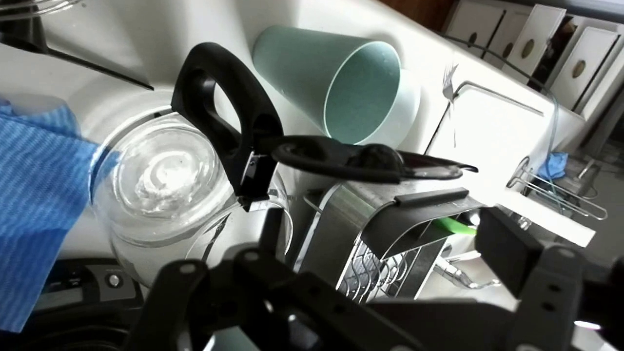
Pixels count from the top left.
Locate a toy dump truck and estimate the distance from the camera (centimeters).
can't see any toy dump truck
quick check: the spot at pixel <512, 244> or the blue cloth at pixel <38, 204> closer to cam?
the spot at pixel <512, 244>
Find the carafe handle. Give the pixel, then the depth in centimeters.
<241, 90>, 24.1 centimeters
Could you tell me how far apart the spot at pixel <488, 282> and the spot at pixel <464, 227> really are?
47.4 centimeters
